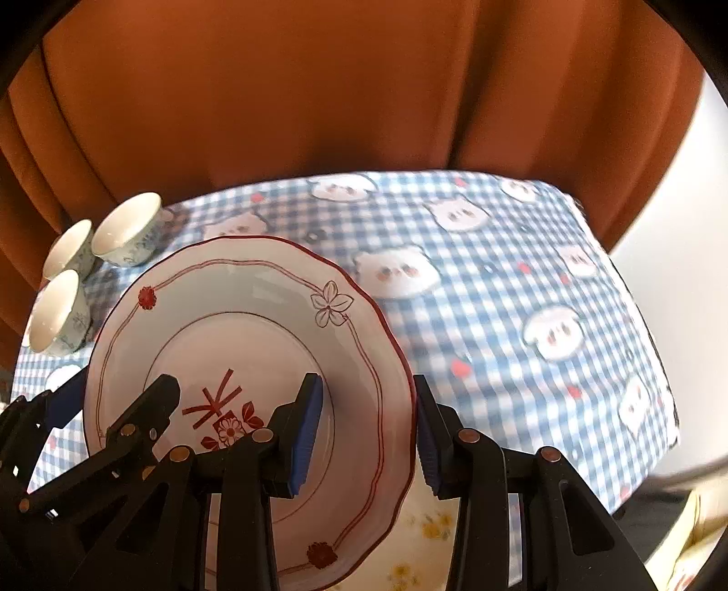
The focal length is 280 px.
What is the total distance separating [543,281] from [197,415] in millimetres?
412

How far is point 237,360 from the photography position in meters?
0.127

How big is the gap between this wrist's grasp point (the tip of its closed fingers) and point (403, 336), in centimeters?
15.5

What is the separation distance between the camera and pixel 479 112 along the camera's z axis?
345 mm

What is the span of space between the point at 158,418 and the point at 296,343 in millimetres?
74

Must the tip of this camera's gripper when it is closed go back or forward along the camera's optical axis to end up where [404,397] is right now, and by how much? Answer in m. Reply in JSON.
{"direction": "back", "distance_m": 0.038}

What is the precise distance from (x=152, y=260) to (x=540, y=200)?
2.215 ft

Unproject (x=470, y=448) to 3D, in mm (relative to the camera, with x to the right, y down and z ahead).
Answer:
(31, 39, 69)

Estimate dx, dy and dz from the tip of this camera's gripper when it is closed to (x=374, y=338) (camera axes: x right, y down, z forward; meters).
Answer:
(0.004, -0.027, -0.025)

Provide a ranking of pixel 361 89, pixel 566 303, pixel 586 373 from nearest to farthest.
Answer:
pixel 586 373
pixel 361 89
pixel 566 303

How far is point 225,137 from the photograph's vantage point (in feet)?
1.032

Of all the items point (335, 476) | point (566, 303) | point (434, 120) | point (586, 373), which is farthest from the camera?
point (434, 120)

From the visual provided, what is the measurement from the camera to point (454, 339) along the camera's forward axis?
0.915 feet

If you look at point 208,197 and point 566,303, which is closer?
point 566,303

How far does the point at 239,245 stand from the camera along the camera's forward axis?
0.123 m

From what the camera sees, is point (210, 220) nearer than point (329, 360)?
No

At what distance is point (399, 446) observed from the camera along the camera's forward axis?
0.283 ft

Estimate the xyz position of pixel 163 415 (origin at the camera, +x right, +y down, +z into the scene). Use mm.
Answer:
(-86, 45, 93)

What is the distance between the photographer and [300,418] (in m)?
0.085

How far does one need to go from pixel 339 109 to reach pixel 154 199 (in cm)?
28.9

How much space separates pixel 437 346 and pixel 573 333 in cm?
20.2

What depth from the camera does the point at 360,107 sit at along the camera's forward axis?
32.1cm

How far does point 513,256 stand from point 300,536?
1.304 ft

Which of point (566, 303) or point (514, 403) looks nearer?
point (514, 403)

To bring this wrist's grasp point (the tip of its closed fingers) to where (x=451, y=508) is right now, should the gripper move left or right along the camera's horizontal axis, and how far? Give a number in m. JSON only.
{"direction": "right", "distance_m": 0.071}

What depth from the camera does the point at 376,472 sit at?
8.7cm

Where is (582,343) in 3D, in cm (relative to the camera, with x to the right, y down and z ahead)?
(29.0, 4.2, 28.3)
